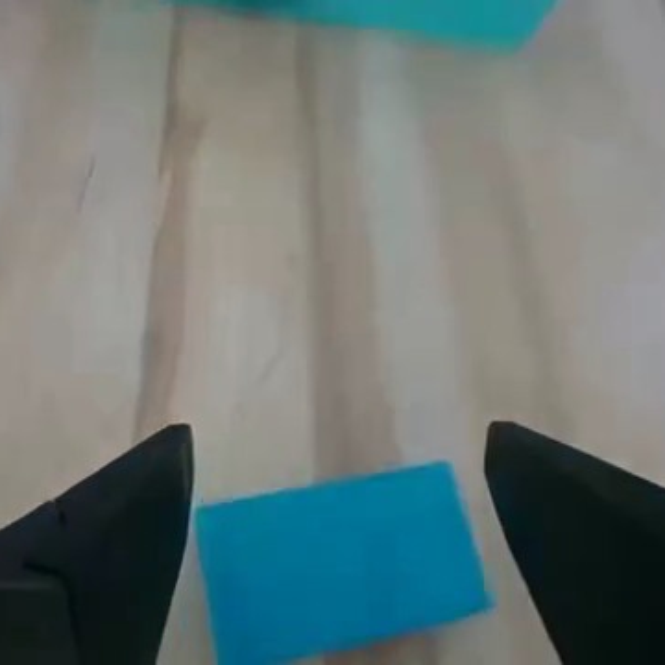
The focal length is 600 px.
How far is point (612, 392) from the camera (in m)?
0.185
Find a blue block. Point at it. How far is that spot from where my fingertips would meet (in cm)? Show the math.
Where the fingertips would meet: at (337, 443), depth ~ 11.0 cm
Blue block: at (340, 560), depth ~ 13.5 cm
Ahead = object depth - fingertip depth = 13.5 - 11.0 = 2.5 cm
Right of the fingertips ~ 0.3 cm
Down from the fingertips ~ 3.1 cm
Straight-line distance = sqrt(ahead**2 + right**2 + down**2) = sqrt(2.5**2 + 0.3**2 + 3.1**2) = 4.0 cm
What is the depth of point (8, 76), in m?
0.214
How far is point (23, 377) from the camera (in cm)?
16.3
